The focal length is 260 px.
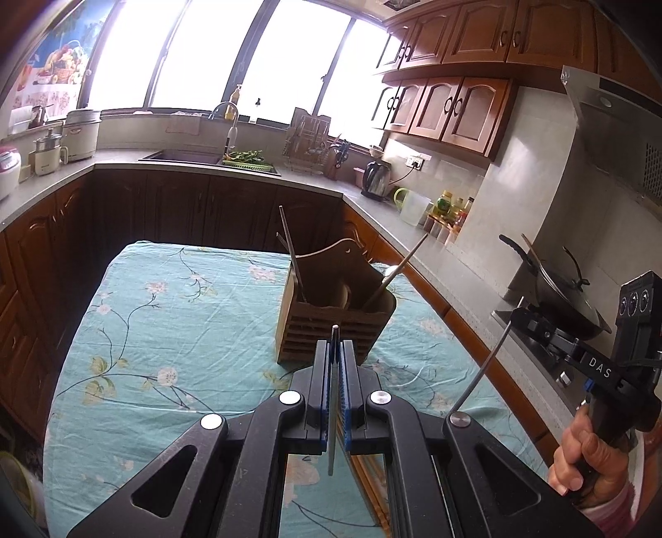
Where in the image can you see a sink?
[186, 157]

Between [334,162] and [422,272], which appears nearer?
[422,272]

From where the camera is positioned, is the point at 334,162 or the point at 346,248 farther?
the point at 334,162

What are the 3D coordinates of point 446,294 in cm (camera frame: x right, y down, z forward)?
(35.6, 3.0, 75.0)

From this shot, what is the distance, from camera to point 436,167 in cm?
153.5

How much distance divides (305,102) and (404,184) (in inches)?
38.32

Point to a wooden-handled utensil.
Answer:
(399, 269)

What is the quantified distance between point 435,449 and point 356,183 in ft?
6.804

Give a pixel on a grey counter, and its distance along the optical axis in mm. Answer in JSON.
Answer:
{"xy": [435, 257], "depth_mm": 1013}

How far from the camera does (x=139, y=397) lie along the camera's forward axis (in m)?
0.247

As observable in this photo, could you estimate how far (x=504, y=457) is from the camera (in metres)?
0.048

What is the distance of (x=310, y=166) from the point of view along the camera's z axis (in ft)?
5.742

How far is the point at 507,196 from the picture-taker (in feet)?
2.771

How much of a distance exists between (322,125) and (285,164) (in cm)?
40.3

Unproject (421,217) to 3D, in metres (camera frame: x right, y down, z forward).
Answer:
(0.495, -0.369, 1.340)

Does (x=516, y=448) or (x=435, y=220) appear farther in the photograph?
(x=435, y=220)

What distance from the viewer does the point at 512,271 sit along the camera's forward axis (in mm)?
837

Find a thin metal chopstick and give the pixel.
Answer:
(332, 414)

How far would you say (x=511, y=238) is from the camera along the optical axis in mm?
837

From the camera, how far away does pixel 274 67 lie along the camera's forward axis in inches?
51.41

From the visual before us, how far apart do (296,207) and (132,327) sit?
1.207 metres

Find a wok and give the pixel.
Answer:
[567, 289]

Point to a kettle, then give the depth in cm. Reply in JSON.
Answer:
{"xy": [376, 179], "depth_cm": 159.1}
